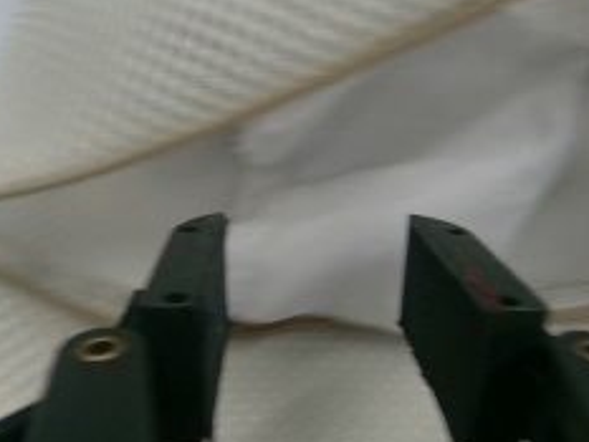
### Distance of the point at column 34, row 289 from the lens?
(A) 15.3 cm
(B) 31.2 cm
A

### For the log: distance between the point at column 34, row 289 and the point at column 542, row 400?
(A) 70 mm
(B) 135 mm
B

